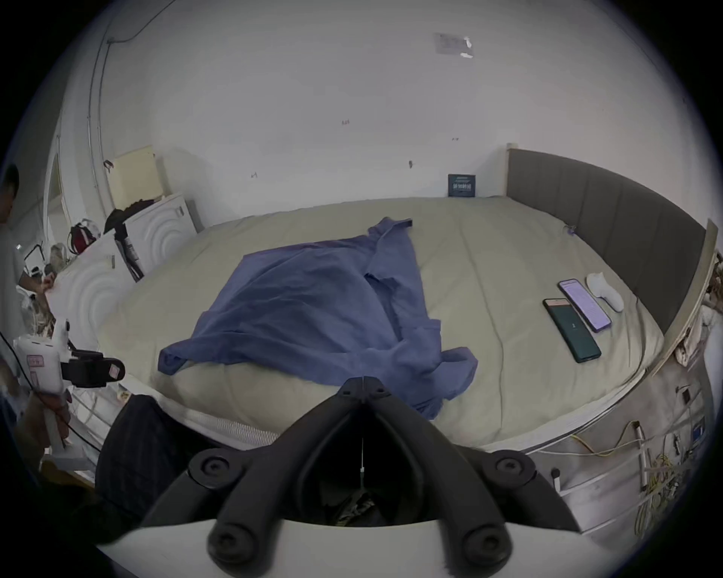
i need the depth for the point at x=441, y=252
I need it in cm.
53.6 cm

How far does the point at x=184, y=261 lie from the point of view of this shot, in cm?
77.9 cm

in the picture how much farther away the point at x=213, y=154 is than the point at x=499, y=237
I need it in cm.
47.4 cm

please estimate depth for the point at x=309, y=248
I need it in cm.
62.0 cm

